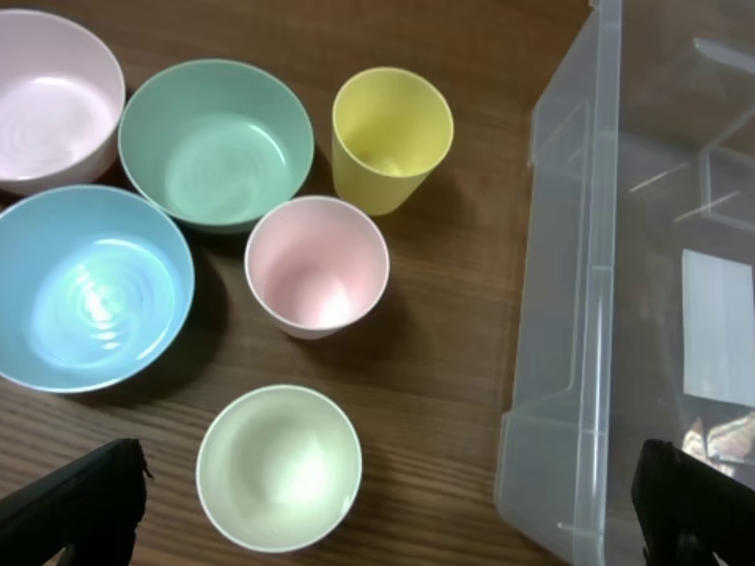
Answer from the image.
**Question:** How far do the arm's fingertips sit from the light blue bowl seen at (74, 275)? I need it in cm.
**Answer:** ~30.3 cm

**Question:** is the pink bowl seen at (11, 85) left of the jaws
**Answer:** yes

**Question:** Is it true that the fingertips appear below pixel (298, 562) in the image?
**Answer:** no

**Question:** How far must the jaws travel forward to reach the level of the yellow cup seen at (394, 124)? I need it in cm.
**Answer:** ~30.7 cm

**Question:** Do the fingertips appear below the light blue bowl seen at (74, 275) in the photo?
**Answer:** yes

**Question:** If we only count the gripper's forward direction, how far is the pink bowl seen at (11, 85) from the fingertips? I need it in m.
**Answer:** ~0.295 m

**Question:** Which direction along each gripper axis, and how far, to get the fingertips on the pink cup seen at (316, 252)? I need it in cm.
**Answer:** 5.0 cm left, 5.8 cm down, 24.3 cm forward

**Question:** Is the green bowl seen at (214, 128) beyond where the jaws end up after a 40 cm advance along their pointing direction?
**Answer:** no

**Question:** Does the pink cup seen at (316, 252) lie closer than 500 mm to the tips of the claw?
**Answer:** yes

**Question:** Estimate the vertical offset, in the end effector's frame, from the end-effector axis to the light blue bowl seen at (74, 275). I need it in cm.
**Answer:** 6.4 cm down

